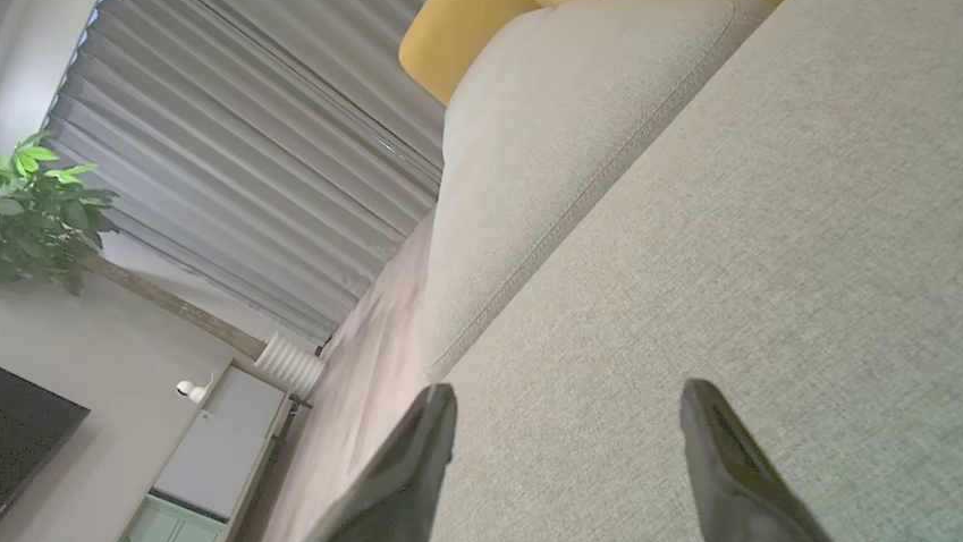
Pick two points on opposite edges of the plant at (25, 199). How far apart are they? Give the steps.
True size ≈ 71.4 cm
Opposite edges: (24, 140), (28, 282)
Apparent size = √((28 − 24)² + (282 − 140)²) = 142 px
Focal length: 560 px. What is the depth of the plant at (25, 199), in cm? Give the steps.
Depth = focal length × true size ÷ apparent size = 560 × 71.4 ÷ 142 = 281.6 cm
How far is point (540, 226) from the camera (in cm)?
59.4
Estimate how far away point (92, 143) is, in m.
3.281
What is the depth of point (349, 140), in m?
3.464
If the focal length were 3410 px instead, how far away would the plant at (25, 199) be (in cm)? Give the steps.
Depth = focal length × true size ÷ apparent size = 3410 × 71.4 ÷ 142 = 1714.6 cm
